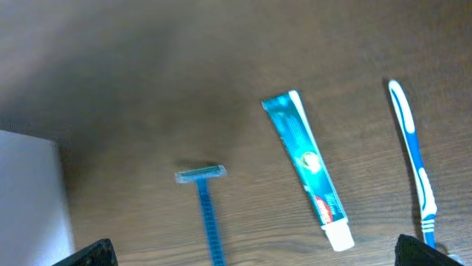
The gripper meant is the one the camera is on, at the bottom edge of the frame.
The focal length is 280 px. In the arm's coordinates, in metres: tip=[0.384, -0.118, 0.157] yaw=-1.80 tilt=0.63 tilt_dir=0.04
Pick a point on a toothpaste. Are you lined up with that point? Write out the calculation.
Toothpaste: pixel (283, 106)
Spot straight below the gripper: (283, 221)
Gap right in the picture: about 0.003 m
Gap up in the picture: about 0.105 m
Picture right, in the arm's axes = (cos(yaw), sin(yaw)) = (cos(-1.80), sin(-1.80)) = (-0.227, -0.974)
Picture up, in the arm's axes = (-sin(yaw), cos(yaw)) = (0.974, -0.227)
Move = gap right * picture right + gap up * picture up = 0.003 * (-0.227, -0.974) + 0.105 * (0.974, -0.227) = (0.102, -0.027) m
Goal = tip + move = (0.384, -0.118) + (0.102, -0.027) = (0.486, -0.145) m
Length of the move = sqrt(0.102^2 + (-0.027)^2) = 0.106 m
Lined up (within 0.02 m)? 0.106 >= 0.02, so no
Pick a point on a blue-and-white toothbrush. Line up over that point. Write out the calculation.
Blue-and-white toothbrush: pixel (427, 205)
Spot straight below the gripper: (283, 221)
Gap right in the picture: about 0.117 m
Gap up in the picture: about 0.016 m
Picture right, in the arm's axes = (cos(yaw), sin(yaw)) = (cos(-1.80), sin(-1.80)) = (-0.227, -0.974)
Picture up, in the arm's axes = (-sin(yaw), cos(yaw)) = (0.974, -0.227)
Move = gap right * picture right + gap up * picture up = 0.117 * (-0.227, -0.974) + 0.016 * (0.974, -0.227) = (-0.011, -0.118) m
Goal = tip + move = (0.384, -0.118) + (-0.011, -0.118) = (0.373, -0.236) m
Length of the move = sqrt((-0.011)^2 + (-0.118)^2) = 0.119 m
Lined up before the move (within 0.02 m)? 0.119 >= 0.02, so no
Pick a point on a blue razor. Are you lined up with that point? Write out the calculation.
Blue razor: pixel (198, 175)
Spot straight below the gripper: (283, 221)
Gap right in the picture: about -0.083 m
Gap up in the picture: about 0.044 m
Picture right, in the arm's axes = (cos(yaw), sin(yaw)) = (cos(-1.80), sin(-1.80)) = (-0.227, -0.974)
Picture up, in the arm's axes = (-sin(yaw), cos(yaw)) = (0.974, -0.227)
Move = gap right * picture right + gap up * picture up = -0.083 * (-0.227, -0.974) + 0.044 * (0.974, -0.227) = (0.062, 0.071) m
Goal = tip + move = (0.384, -0.118) + (0.062, 0.071) = (0.446, -0.047) m
Length of the move = sqrt(0.062^2 + 0.071^2) = 0.094 m
Lined up (within 0.02 m)? 0.094 >= 0.02, so no
